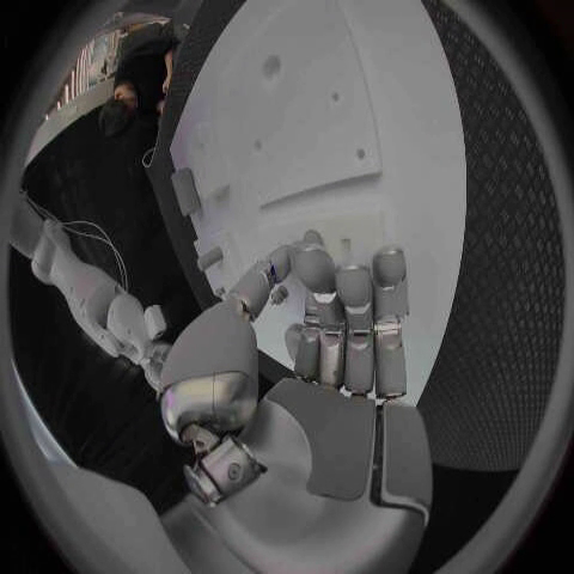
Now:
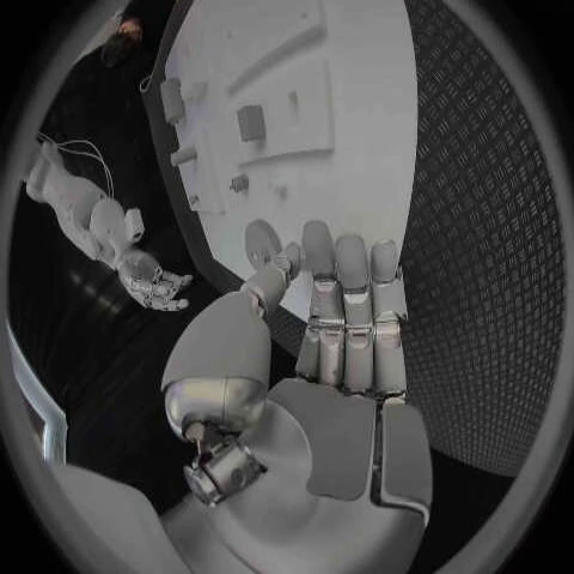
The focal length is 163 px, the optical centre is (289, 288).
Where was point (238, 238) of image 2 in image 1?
[273, 332]
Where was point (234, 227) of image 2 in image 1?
[269, 323]
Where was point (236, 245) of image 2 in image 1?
[269, 336]
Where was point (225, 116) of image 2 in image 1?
[255, 226]
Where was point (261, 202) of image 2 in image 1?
[302, 313]
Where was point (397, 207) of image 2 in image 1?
[434, 331]
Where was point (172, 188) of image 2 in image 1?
[187, 267]
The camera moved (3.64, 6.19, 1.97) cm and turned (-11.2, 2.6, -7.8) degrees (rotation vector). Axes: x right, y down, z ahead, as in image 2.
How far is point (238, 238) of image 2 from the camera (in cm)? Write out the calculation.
Match in image 1: (273, 332)
Lens distortion: too large to triangulate
Depth ≈ 23.6 cm
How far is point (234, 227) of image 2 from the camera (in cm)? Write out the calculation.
Match in image 1: (269, 323)
Lens distortion: too large to triangulate
Depth ≈ 22.8 cm
